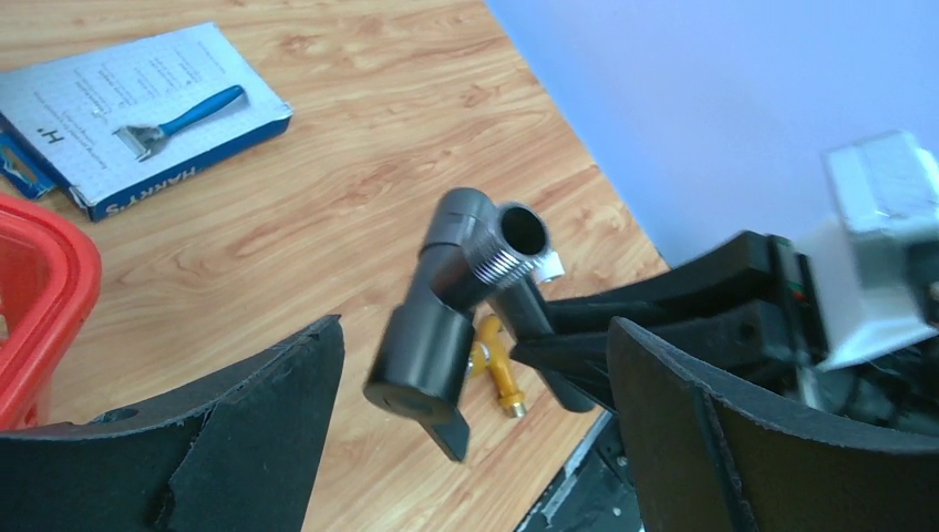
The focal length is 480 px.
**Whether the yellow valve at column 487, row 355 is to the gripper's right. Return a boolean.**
True

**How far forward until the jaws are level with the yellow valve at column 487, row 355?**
Estimated 0.156 m.

